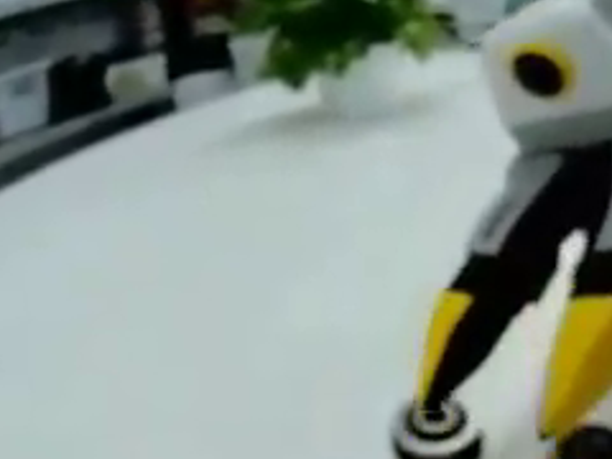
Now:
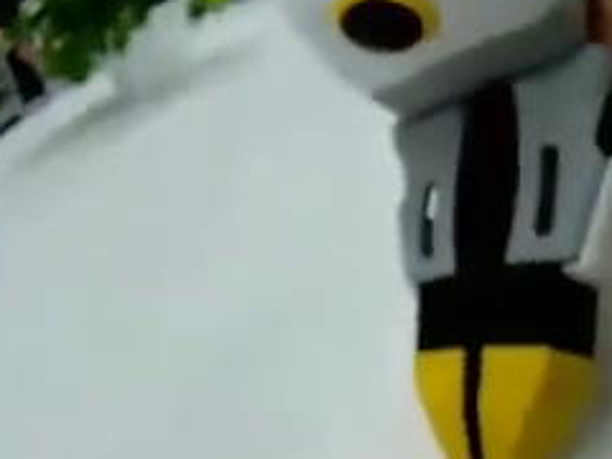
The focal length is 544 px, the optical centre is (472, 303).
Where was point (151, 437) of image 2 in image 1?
[380, 360]
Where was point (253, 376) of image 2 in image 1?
hidden
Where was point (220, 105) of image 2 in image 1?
[424, 147]
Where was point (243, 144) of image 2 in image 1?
[448, 186]
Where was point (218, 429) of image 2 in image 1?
hidden
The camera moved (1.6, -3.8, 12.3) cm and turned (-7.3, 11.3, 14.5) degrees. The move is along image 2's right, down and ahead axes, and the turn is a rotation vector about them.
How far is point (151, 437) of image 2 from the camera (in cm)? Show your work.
In image 1: (380, 360)
Lens distortion: too large to triangulate
Depth ≈ 18.3 cm
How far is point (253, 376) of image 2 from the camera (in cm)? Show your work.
In image 1: hidden, so can't triangulate
Depth ≈ 20.4 cm
